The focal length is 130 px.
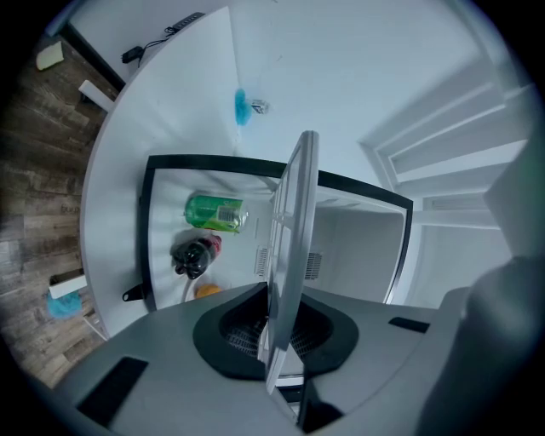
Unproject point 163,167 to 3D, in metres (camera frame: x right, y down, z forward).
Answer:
(-0.146, -0.070, 0.136)

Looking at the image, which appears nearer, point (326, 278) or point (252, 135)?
point (326, 278)

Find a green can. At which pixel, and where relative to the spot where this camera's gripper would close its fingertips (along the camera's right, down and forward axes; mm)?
(213,211), offset (-109, -66, 98)

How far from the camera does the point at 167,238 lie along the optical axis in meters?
0.172

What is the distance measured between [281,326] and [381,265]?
0.250 meters

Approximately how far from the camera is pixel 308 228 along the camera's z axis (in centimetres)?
6.2

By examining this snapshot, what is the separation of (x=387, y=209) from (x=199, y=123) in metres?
0.460

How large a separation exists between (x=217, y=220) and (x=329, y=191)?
17.9cm

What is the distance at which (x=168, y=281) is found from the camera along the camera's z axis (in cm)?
17.4

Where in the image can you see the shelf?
(289, 255)

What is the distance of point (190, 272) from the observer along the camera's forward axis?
17.7 centimetres

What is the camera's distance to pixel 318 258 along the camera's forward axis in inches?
14.68

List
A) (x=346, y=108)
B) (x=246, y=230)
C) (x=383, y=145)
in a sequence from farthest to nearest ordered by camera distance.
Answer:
(x=383, y=145) → (x=346, y=108) → (x=246, y=230)

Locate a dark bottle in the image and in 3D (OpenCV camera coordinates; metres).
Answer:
[195, 253], at (-0.122, 0.055, 0.183)

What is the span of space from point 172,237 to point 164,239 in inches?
0.65

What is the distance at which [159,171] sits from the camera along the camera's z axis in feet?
0.453

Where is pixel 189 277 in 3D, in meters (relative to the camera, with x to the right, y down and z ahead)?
(-0.134, 0.094, 0.177)

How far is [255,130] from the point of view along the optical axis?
63.8 cm

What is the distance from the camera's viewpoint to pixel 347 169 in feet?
2.357

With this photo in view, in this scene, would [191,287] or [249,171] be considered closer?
[249,171]
